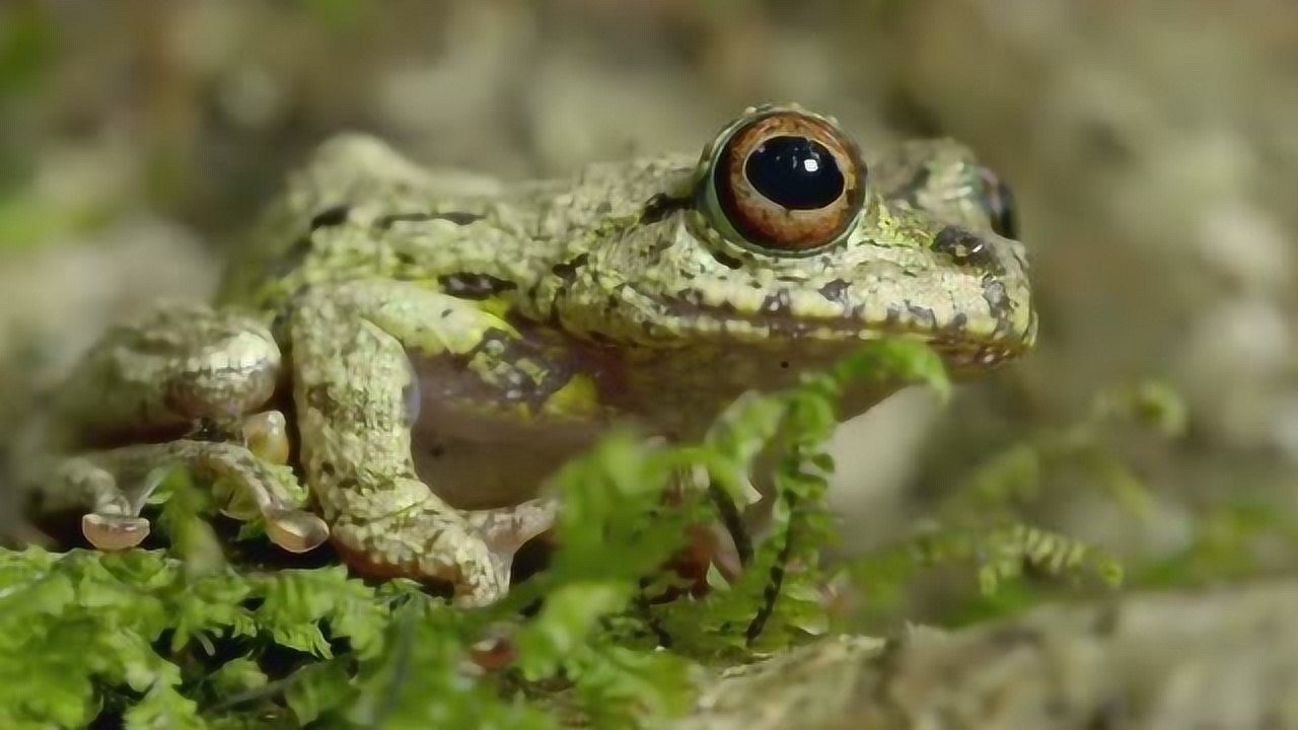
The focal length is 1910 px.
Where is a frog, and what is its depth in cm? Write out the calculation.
Pixel: (528, 331)
Edges: (54, 462), (1011, 213)
Apparent size = sqrt((1011 - 54)^2 + (462 - 213)^2) = 989 px
Physical size: about 3.4 cm
Distance = focal length * physical size / apparent size = 1910 * 3.4 / 989 = 6.6 cm
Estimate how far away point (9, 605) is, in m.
0.051
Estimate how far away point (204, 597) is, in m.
0.053
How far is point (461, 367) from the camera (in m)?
0.067
